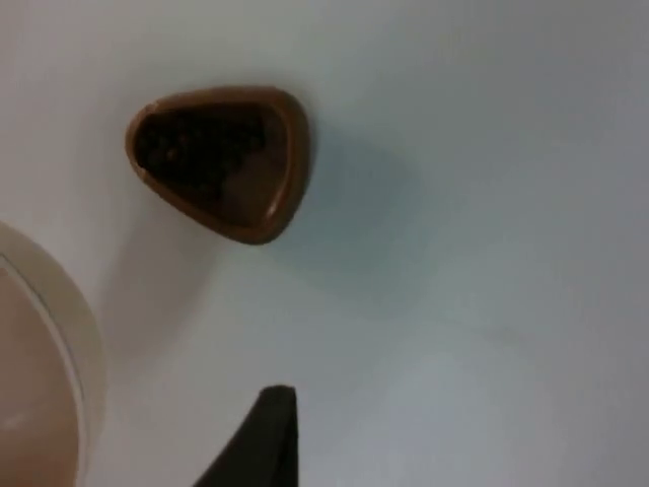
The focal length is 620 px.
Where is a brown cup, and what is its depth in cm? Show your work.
Location: (258, 203)
Opposite edges: (132, 165), (308, 165)
Size in pixels = 308 − 132 = 176 px
Real size ≈ 9.0 cm
Depth = focal length × real size ÷ size in pixels = 620 × 9.0 ÷ 176 = 31.7 cm
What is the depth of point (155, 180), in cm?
31.2
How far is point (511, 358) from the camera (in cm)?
30.6
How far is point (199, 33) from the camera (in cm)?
32.7
